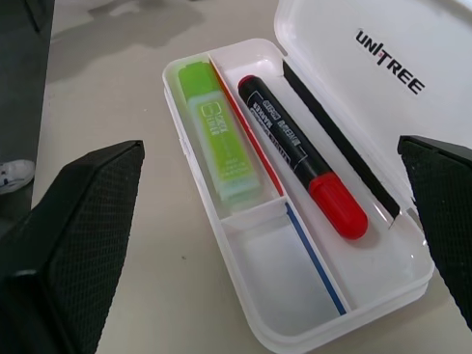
how wide the red marker is (centimetres)? Leave out the unit.
Answer: 1.6
What does the lime-green highlighter measure across (centimetres)? Leave out the unit.
Answer: 2.3
How far is the lime-green highlighter at (x=229, y=162) away from the red marker at (x=320, y=181) (centimetres)? Leave out the unit.
Answer: 5.1
